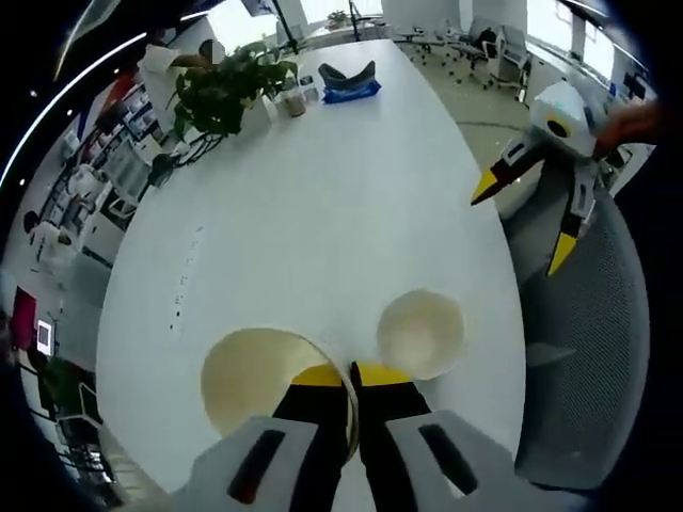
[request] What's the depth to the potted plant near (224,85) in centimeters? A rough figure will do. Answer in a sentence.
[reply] The camera is 38 centimeters from the potted plant near (224,85).
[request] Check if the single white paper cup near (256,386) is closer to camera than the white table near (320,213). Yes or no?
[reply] Yes
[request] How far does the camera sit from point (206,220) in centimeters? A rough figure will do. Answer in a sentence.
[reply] Point (206,220) sits about 45 centimeters away.
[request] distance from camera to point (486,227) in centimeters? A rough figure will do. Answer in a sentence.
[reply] The camera is 31 centimeters from point (486,227).
